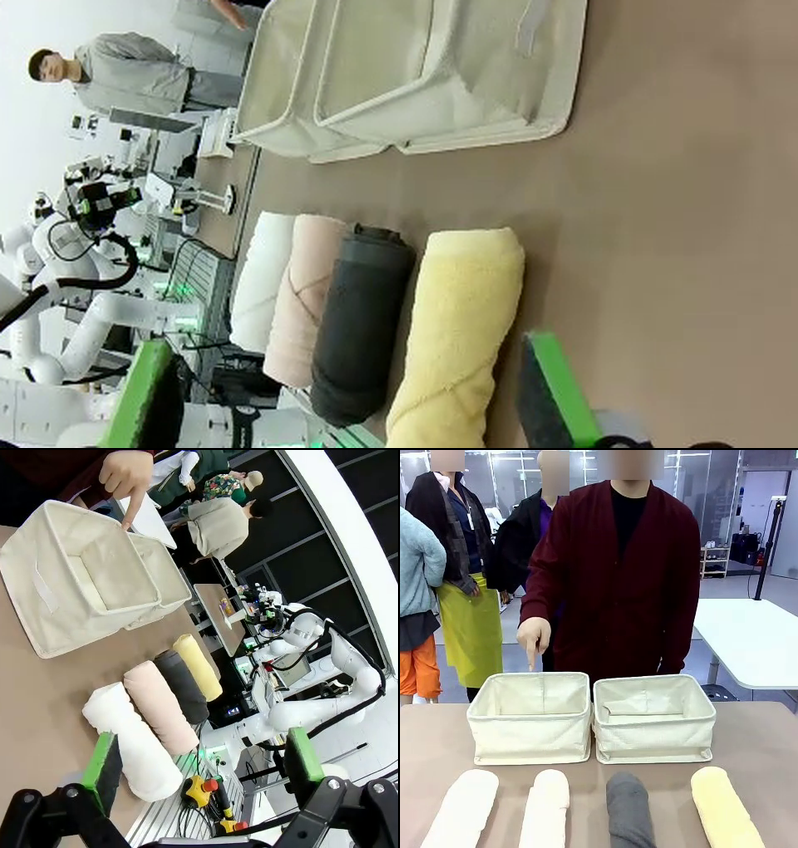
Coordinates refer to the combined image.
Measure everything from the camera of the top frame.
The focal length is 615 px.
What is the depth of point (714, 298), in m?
0.323
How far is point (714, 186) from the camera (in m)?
0.341
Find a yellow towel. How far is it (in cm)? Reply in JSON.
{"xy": [456, 357], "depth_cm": 43.8}
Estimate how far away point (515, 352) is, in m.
0.474
